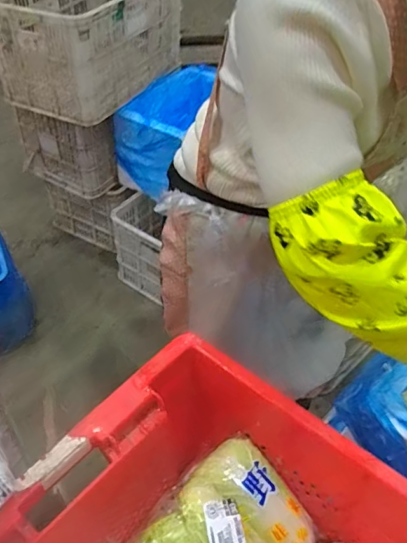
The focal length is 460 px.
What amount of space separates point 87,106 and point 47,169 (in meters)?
0.460

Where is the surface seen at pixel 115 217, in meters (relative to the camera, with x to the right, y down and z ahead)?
(-0.321, -0.192, 1.621)

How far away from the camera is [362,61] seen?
1.462 ft

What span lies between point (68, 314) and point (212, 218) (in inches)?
42.94

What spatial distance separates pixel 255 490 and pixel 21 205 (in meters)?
2.093

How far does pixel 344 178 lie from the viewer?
1.464 feet

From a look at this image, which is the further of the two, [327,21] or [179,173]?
[179,173]

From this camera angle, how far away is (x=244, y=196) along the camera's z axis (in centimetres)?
65.0

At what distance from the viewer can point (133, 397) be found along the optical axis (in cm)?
46.4

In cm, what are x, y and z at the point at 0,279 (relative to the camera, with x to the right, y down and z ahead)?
(-64.9, 2.5, 138.7)

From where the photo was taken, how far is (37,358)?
152.9cm

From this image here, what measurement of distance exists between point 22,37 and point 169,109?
53.6 cm

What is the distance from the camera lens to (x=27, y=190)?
7.238 ft

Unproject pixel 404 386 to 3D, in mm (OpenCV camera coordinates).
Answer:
(277, 163, 676)

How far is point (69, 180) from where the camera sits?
173.1 cm

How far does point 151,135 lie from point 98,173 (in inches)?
10.72

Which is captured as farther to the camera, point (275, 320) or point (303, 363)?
point (303, 363)

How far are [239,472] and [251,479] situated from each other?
15 mm

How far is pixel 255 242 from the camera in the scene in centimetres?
69.4

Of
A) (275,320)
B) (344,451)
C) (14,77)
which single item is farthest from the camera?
(14,77)

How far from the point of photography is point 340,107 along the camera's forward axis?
43.7 centimetres

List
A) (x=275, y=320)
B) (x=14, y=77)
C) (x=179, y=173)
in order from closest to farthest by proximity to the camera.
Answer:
(x=179, y=173) < (x=275, y=320) < (x=14, y=77)

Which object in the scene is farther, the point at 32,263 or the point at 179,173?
the point at 32,263
